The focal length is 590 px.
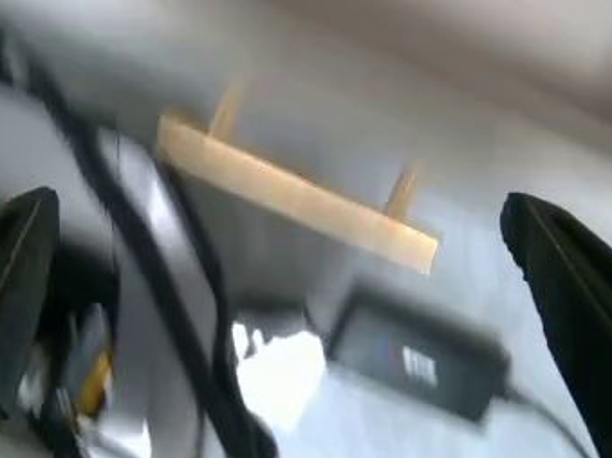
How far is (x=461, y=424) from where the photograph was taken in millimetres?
800

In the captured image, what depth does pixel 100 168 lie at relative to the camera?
471mm

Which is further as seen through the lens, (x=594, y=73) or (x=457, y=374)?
(x=457, y=374)

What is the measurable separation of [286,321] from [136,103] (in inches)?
13.37

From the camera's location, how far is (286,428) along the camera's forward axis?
818 mm

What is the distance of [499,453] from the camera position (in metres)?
0.817

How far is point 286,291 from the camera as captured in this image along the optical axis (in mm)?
777

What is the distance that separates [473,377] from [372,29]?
0.528 meters

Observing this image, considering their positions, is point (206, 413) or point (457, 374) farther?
point (457, 374)

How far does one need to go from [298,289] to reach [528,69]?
0.452 m

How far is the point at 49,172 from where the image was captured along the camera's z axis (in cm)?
46.7

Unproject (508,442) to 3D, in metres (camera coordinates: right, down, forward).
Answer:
(0.261, 0.279, 0.813)

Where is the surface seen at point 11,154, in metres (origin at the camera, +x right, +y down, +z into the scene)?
(-0.240, -0.061, 0.463)

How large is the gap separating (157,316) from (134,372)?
0.054m

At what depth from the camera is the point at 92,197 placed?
18.65 inches

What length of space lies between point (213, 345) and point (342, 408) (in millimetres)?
349

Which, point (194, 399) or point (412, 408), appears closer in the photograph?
point (194, 399)

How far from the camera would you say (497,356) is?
0.780 meters

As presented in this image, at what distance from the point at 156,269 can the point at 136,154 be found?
0.098 metres

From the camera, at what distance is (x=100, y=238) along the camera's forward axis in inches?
19.08

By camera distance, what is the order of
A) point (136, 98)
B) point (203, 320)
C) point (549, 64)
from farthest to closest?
point (136, 98)
point (203, 320)
point (549, 64)

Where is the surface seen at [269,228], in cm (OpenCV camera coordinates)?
(-4.7, -0.1, 76.0)

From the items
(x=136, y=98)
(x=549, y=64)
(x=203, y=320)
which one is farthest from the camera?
(x=136, y=98)
